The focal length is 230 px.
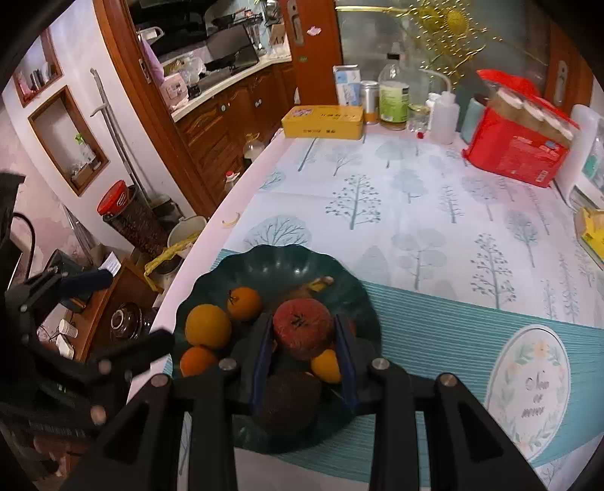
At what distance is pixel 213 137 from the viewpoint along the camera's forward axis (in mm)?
1178

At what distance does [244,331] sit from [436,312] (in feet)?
0.746

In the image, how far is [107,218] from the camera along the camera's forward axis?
0.809 meters

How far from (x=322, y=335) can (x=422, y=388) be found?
0.054 meters

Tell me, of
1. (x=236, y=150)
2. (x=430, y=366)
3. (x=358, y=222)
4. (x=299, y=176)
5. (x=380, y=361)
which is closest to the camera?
(x=380, y=361)

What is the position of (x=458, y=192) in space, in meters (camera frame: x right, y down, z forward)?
(0.277, -0.121, 0.332)

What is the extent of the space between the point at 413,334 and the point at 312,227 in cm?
19.8

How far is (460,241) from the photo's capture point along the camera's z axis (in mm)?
281

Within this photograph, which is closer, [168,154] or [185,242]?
[168,154]

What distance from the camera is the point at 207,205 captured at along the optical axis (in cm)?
121.0

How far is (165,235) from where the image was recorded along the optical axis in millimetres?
1167

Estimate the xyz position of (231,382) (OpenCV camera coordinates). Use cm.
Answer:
(-2.6, 4.4, 7.3)

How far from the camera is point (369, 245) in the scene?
0.300 meters

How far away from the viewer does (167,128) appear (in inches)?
30.75

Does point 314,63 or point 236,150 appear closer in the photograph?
point 314,63

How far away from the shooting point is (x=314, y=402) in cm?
17.2

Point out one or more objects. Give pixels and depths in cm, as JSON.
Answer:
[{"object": "red apple", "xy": [304, 328], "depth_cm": 10.7}, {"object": "dark green wavy plate", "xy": [264, 260], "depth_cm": 28.7}]

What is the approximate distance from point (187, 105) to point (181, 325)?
118.1cm
